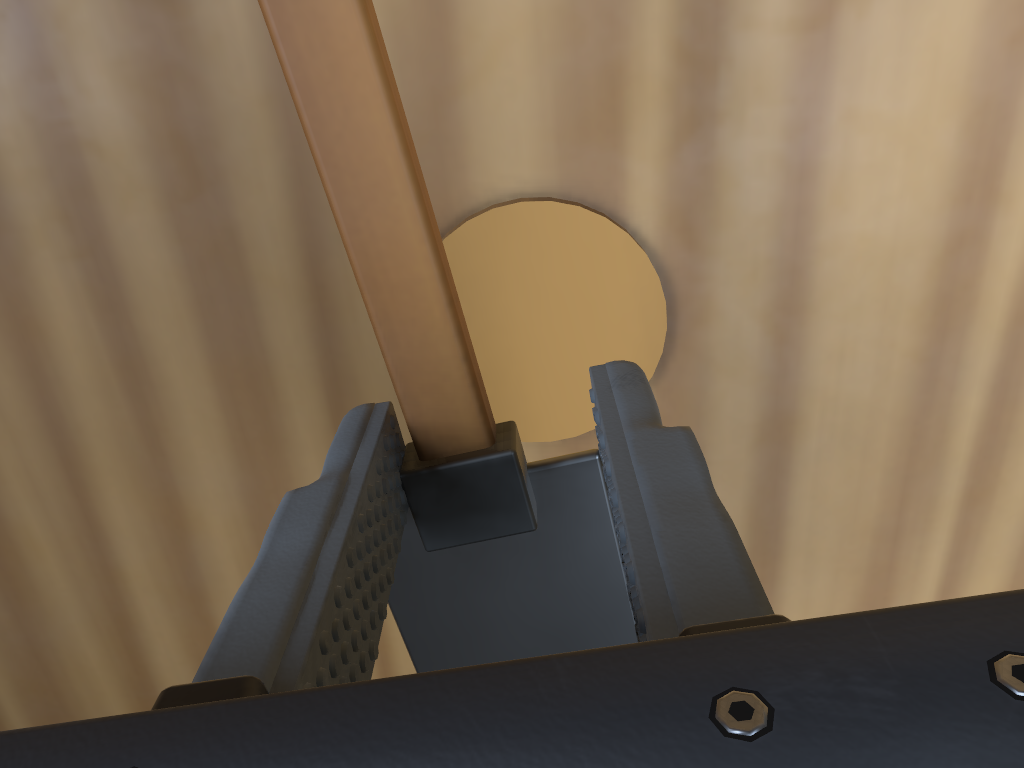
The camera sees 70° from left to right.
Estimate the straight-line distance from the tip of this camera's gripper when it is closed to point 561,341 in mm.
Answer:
108

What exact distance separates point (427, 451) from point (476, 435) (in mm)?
10

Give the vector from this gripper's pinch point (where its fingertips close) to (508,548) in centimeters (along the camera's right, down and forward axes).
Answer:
(0.2, 2.8, 0.9)

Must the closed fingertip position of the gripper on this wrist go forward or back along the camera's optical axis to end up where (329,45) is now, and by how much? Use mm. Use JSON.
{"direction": "back", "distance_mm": 40}

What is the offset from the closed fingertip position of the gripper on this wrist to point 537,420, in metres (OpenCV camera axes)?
(0.012, 0.005, 0.117)

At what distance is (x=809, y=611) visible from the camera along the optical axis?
0.32 m

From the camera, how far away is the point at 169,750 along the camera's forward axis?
0.206ft

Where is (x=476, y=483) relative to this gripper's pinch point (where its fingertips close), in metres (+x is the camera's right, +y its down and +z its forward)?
(-0.004, 0.011, -0.009)

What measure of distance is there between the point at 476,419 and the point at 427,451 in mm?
12

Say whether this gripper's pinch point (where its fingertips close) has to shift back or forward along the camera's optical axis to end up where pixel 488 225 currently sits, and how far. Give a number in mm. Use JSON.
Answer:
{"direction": "forward", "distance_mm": 85}

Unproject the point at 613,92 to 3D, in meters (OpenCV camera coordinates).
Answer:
(0.031, -0.090, 0.226)

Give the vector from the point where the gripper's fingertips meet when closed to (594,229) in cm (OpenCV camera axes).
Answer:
(3.0, -5.9, 8.6)

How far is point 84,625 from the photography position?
32.2cm

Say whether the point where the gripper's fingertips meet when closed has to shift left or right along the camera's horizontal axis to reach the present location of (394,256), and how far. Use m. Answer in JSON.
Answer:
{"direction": "left", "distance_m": 0.018}

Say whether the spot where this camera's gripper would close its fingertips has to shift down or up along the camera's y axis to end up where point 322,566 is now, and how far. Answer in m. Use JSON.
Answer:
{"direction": "down", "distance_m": 0.018}

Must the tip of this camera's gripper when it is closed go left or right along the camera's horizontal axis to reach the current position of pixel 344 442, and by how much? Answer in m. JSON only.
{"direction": "left", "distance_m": 0.028}

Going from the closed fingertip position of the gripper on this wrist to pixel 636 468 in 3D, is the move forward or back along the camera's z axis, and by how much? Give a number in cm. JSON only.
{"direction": "back", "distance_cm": 4.3}

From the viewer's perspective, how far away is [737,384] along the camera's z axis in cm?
27.0

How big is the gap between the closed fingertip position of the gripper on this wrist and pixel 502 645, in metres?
0.06

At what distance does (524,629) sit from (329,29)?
0.13 m
